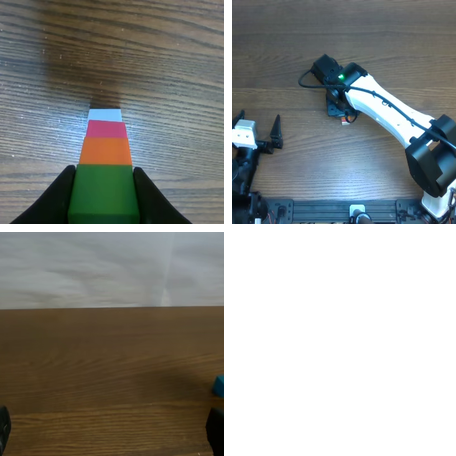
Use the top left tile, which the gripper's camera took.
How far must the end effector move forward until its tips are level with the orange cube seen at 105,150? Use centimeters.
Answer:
1 cm.
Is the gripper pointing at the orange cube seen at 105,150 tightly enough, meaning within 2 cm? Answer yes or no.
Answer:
Yes.
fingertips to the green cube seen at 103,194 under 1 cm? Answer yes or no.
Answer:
No.
